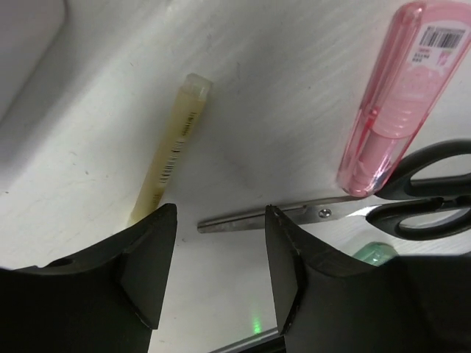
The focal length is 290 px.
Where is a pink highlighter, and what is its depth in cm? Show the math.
Location: (401, 95)
Endpoints: (368, 81), (431, 108)
Span in the image = sqrt((431 - 368)^2 + (108 - 81)^2) = 69 px
True span ≈ 2.7 cm
Distance = focal length * true span / span in the image = 290 * 2.7 / 69 = 11.3 cm
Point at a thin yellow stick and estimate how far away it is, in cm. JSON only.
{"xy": [173, 151], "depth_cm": 13.3}
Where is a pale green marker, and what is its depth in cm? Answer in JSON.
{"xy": [375, 254], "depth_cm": 17.9}
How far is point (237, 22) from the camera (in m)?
0.104
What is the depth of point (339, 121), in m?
0.130
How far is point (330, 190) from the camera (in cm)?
15.5
